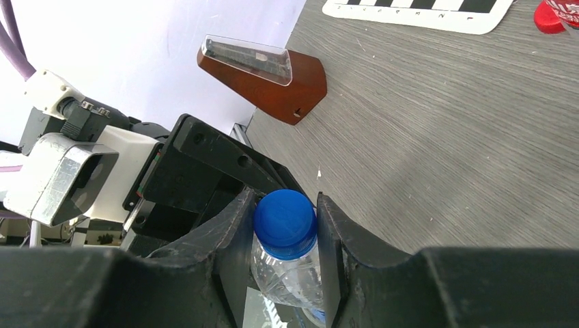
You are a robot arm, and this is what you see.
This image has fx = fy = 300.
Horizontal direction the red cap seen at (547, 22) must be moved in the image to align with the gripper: left.
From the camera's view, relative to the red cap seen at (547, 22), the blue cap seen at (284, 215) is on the left.
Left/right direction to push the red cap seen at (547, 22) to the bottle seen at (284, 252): left.
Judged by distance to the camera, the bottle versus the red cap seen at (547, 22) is closer.
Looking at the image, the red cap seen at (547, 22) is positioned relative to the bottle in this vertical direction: up.
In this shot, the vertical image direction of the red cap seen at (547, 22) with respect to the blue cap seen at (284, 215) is up.
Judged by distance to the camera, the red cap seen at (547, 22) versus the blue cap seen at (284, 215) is farther.
